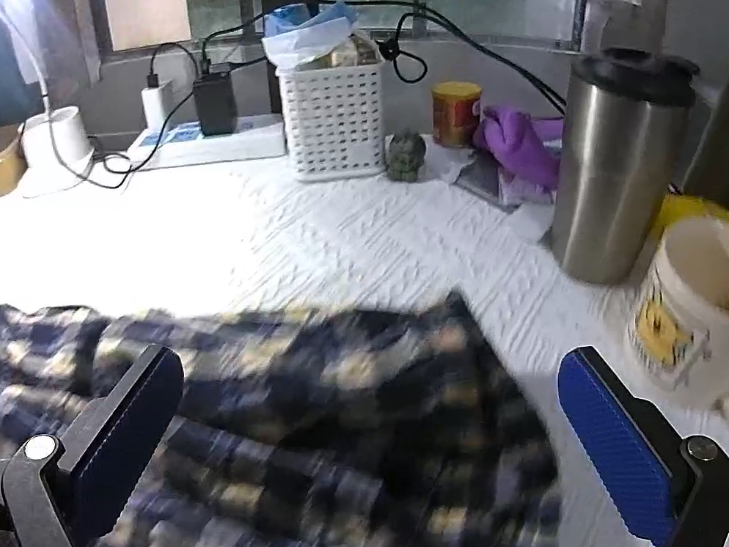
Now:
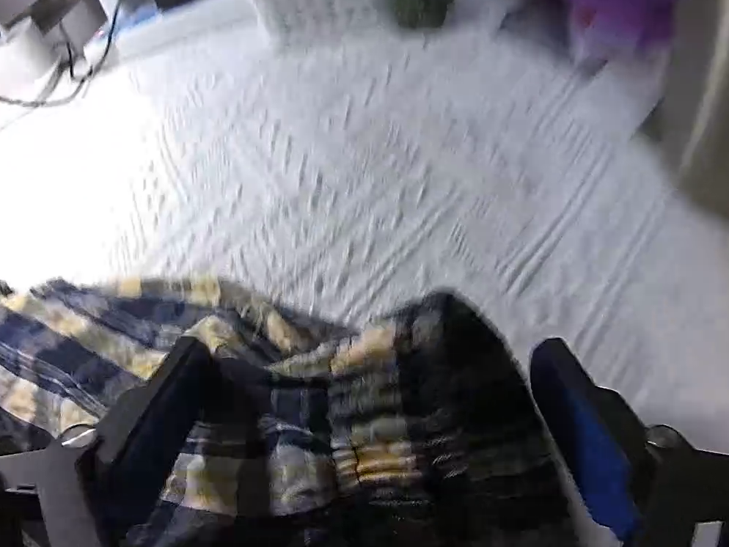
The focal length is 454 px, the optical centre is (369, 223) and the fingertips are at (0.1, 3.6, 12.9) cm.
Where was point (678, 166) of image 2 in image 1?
[563, 256]
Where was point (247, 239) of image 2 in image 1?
[307, 295]
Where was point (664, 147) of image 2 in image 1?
[555, 247]
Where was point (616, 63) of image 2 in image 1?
[526, 205]
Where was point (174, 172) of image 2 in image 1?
[236, 252]
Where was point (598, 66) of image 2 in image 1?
[515, 207]
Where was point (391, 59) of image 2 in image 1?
[386, 197]
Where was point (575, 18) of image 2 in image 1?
[503, 177]
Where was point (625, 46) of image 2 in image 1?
[534, 192]
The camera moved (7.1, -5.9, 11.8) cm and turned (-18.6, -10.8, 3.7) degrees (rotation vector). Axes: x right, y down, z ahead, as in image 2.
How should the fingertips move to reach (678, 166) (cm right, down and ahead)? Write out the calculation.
Same point in image 1: (563, 256)
Lens distortion: too large to triangulate
Depth by eye: about 14.9 cm
Right of the camera: about 12.3 cm
Down from the camera: about -2.3 cm
Offset = (right, down, depth) - fingertips = (12.3, -2.3, 14.9) - (0.1, 3.6, 12.9) = (12.2, -5.9, 2.0) cm
Would the fingertips close on that exact spot? no
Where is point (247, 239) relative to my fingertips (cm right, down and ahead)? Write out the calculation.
Same point in image 1: (307, 295)
Lens distortion: small
With the camera's turn undone = (307, 295) rotated by (18.6, 10.8, -3.7) degrees = (394, 147)
Shift in x = 394 - 247 = 147 px
Pixels from centre = 394 - 369 = 25 px
Depth = (focal length * move right - pixels from centre * move ahead) / shift = (454 * 7.1 - 25 * 11.8) / 147 = (3223.4 - 295) / 147 = 2928.4 / 147 = 19.9 cm
Right of the camera: about -5.5 cm
Down from the camera: about 0.7 cm
Offset = (right, down, depth) - fingertips = (-5.5, 0.7, 19.9) - (0.1, 3.6, 12.9) = (-5.6, -2.9, 7.0) cm
Would the fingertips close on that exact spot? no
